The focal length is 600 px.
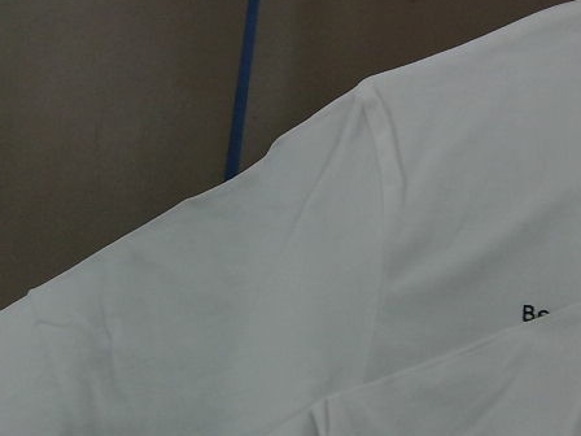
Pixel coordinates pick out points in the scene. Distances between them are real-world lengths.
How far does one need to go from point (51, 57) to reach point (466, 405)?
17.00 inches

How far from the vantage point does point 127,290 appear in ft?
1.346

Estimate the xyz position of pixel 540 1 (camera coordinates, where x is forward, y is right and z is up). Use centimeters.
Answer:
(36.6, 15.2, 13.2)

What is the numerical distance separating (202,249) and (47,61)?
0.820ft

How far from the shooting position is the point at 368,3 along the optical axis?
0.412 m

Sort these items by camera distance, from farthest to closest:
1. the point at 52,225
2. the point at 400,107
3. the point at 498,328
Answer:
the point at 52,225
the point at 400,107
the point at 498,328

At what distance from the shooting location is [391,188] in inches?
14.25

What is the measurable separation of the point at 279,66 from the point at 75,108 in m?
0.179

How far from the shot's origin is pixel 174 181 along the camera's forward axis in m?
0.425

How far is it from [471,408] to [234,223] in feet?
0.596

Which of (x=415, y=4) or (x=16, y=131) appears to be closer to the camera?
(x=415, y=4)

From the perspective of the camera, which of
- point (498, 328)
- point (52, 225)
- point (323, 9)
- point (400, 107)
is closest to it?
point (498, 328)

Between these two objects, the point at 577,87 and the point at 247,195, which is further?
the point at 247,195

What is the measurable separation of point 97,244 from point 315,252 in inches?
6.62

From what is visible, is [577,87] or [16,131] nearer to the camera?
[577,87]

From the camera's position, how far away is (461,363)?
1.041 ft

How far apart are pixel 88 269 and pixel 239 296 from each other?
0.406 ft

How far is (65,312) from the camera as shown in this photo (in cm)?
42.4

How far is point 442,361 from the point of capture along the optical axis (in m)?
0.321

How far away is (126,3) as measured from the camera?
1.651 ft

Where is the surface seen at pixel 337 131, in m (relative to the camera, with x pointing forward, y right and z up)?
(0.388, 0.031, 0.056)

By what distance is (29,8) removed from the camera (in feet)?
1.806

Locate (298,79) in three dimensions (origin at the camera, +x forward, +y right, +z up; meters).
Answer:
(0.414, 0.006, 0.096)
